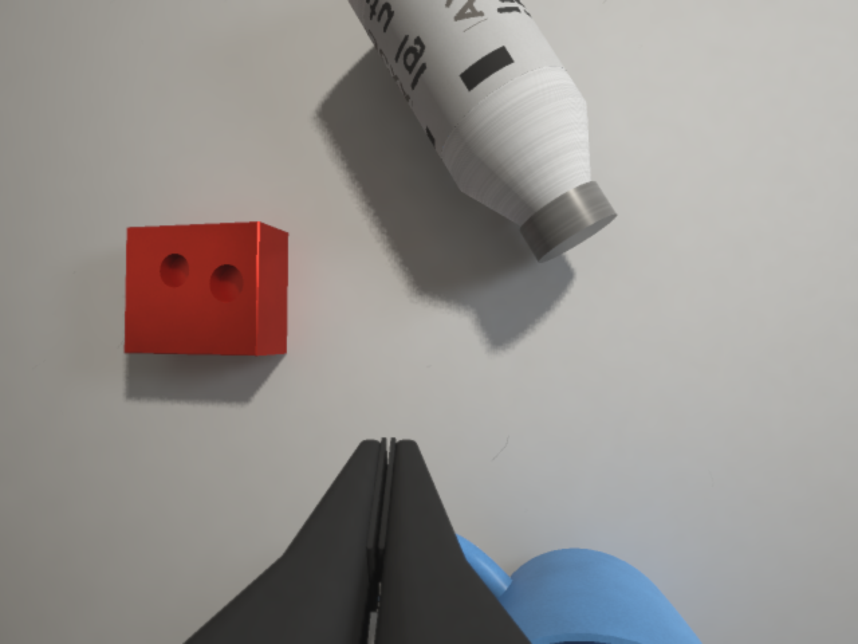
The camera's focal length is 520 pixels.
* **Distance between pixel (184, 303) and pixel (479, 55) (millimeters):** 148
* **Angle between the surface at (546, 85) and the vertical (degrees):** 58
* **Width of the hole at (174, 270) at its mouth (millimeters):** 14
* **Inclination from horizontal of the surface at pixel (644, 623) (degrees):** 86
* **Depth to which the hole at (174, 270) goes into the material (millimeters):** 6
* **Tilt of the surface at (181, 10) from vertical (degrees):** 90
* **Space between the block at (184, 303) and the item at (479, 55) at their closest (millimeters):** 74
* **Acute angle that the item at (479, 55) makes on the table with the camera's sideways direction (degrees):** 60
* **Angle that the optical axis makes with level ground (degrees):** 77
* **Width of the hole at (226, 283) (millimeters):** 15
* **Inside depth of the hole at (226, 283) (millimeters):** 7
